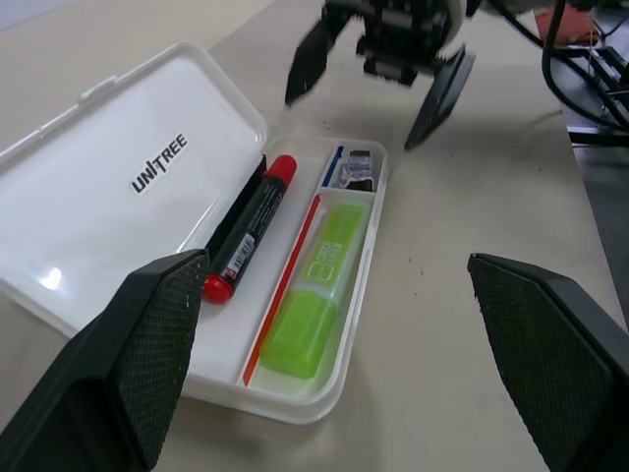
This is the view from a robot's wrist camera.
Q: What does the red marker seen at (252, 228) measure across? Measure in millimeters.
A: 17 mm
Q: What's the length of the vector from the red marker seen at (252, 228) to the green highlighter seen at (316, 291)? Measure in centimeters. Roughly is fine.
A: 6 cm
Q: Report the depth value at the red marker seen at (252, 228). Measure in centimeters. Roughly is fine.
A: 22 cm
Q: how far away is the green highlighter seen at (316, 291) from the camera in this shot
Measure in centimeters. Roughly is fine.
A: 19 cm
